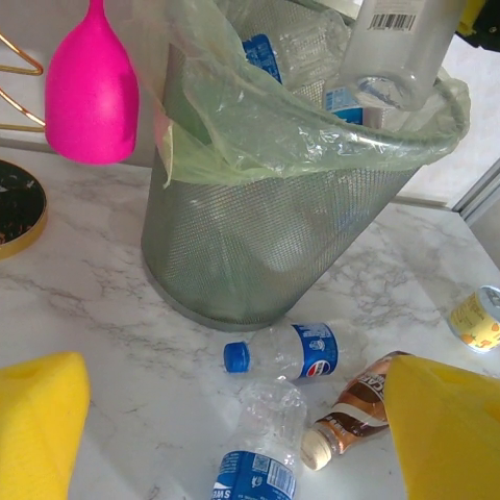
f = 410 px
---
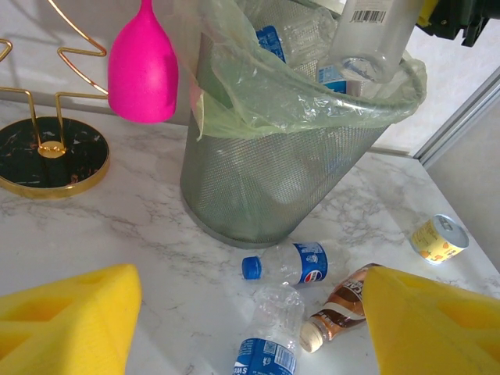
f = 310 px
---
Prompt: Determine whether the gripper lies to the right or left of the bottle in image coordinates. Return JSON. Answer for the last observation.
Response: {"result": "left"}

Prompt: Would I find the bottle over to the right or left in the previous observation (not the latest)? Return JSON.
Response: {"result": "right"}

